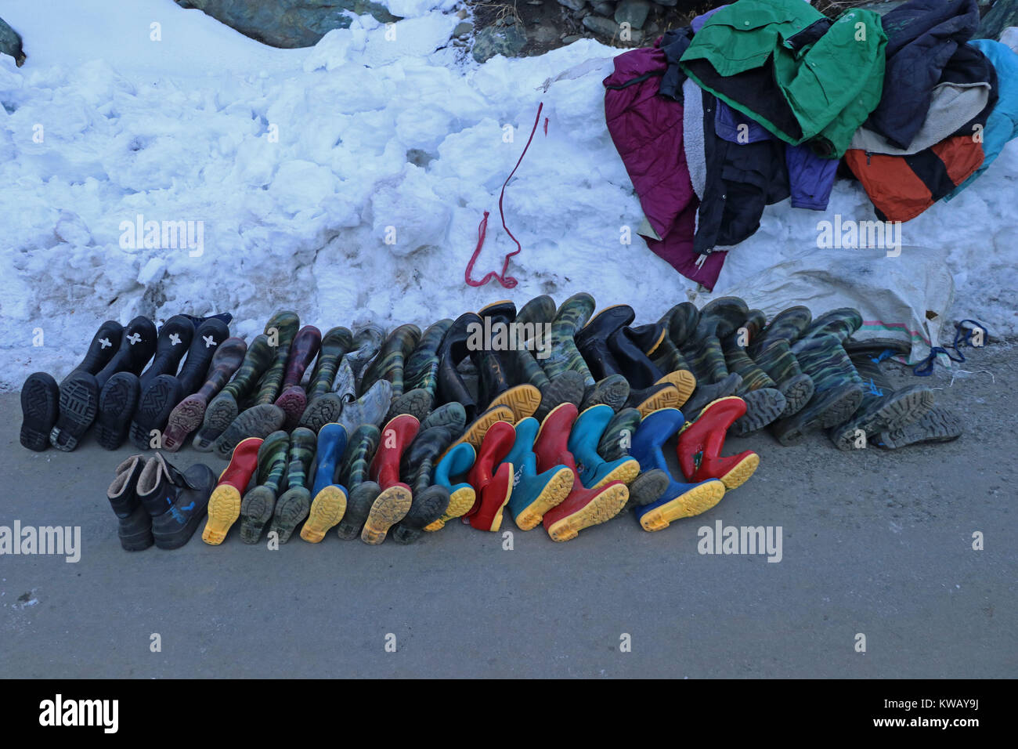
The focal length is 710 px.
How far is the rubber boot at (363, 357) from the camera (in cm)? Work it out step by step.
Endpoints: (384, 331), (355, 396)
Physical size: about 35.2 cm
Size in the image = sqrt((384 - 355)^2 + (396 - 331)^2) = 71 px
Depth = focal length * physical size / size in the image = 710 * 35.2 / 71 = 352.0 cm
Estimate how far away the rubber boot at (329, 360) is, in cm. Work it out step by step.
Endpoints: (341, 326), (308, 402)
Physical size: about 39.5 cm
Size in the image = sqrt((341 - 308)^2 + (402 - 326)^2) = 83 px
Depth = focal length * physical size / size in the image = 710 * 39.5 / 83 = 337.9 cm
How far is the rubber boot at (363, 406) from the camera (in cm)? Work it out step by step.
Endpoints: (338, 422), (390, 384)
Physical size: about 28.1 cm
Size in the image = sqrt((390 - 338)^2 + (422 - 384)^2) = 64 px
Depth = focal length * physical size / size in the image = 710 * 28.1 / 64 = 311.7 cm
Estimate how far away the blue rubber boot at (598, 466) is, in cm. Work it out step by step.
Endpoints: (589, 407), (626, 485)
Physical size: about 35.2 cm
Size in the image = sqrt((626 - 589)^2 + (485 - 407)^2) = 86 px
Depth = focal length * physical size / size in the image = 710 * 35.2 / 86 = 290.6 cm
